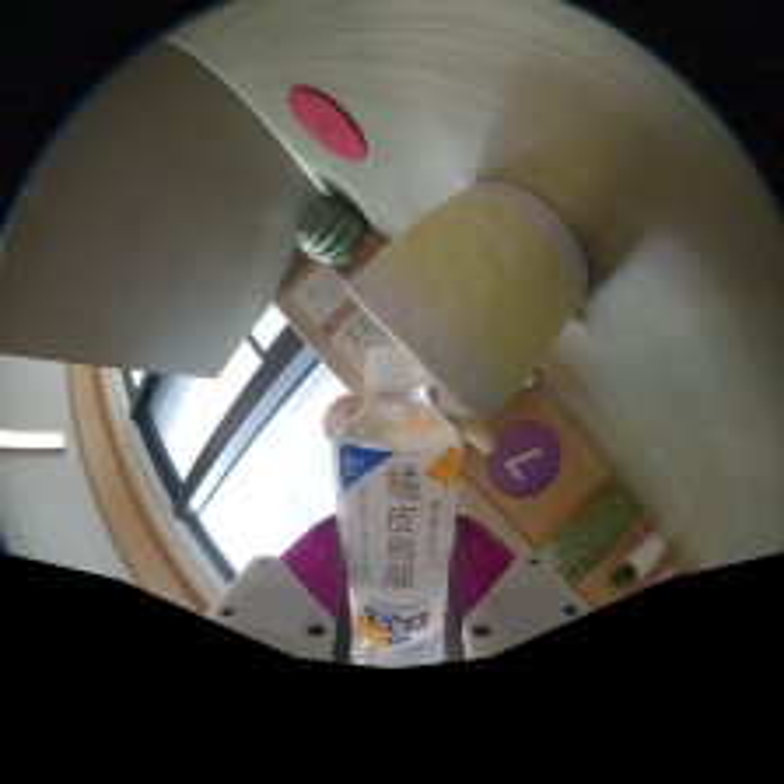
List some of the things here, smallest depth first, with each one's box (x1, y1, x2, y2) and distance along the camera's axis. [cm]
- green pineapple toy: [542, 486, 640, 588], 31.7 cm
- purple round disc: [486, 420, 560, 497], 41.3 cm
- white power socket: [332, 308, 396, 374], 47.4 cm
- white power socket: [294, 266, 346, 326], 49.4 cm

